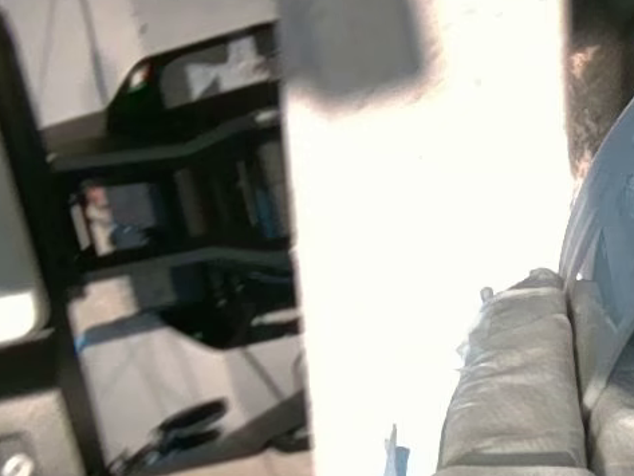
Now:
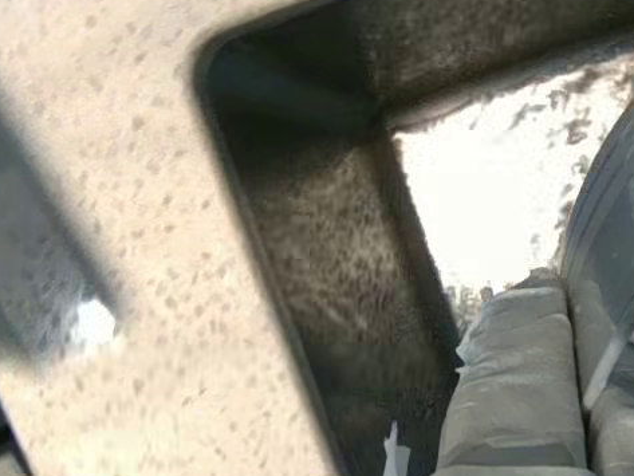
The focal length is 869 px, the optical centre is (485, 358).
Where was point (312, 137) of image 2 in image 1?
[603, 0]
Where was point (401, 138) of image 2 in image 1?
out of view
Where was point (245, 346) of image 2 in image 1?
[533, 146]
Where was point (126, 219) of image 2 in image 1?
out of view
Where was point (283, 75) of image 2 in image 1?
out of view
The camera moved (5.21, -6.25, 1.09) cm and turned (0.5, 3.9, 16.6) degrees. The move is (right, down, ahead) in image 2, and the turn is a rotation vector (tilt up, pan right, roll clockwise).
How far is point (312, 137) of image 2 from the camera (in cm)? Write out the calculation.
Match in image 1: (603, 0)
Lens distortion: small
Without the rotation = (603, 0) rotated by (-0.5, -3.9, -16.6) degrees = (439, 0)
Disparity in y = 0 − 137 = -137 px
Pixels from centre = 0 − 358 = -358 px
Depth = (focal length × move down − pixels from centre × move ahead) ÷ disparity = (869 × (-6.25) − (-358) × 1.09) ÷ (-137) = (-5431.25 − (-390.22)) ÷ (-137) = -5041.03 ÷ (-137) = 36.8 cm
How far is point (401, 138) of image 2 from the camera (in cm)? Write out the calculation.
Match in image 1: out of view, so can't triangulate
Depth ≈ 46.3 cm
